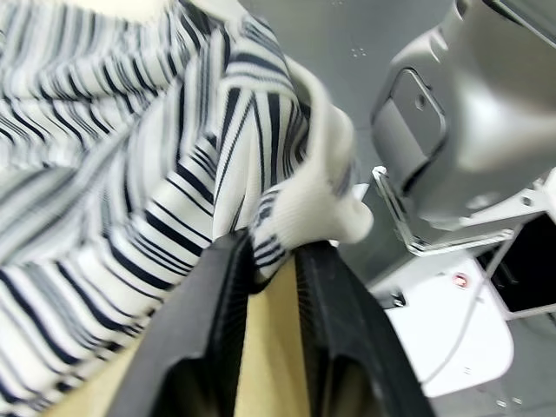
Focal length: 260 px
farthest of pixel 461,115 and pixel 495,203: pixel 495,203
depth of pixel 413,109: 17.3 cm
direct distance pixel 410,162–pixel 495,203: 6.5 cm
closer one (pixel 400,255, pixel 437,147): pixel 437,147
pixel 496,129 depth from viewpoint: 13.9 cm
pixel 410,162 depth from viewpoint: 18.6 cm
